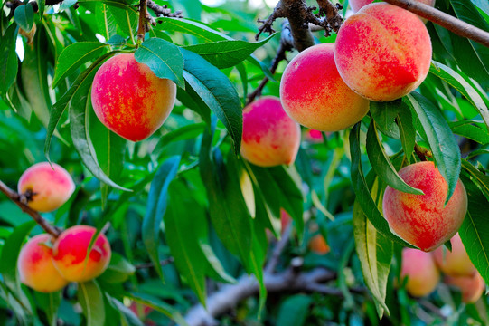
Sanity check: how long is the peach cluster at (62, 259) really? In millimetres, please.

103 millimetres

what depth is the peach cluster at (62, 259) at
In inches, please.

33.4 inches

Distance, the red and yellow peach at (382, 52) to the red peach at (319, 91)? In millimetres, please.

68 millimetres

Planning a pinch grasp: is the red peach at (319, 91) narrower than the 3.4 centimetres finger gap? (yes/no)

No

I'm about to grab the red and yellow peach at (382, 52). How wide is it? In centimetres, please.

6.8 centimetres

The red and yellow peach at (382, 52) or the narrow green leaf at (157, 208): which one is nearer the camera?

The red and yellow peach

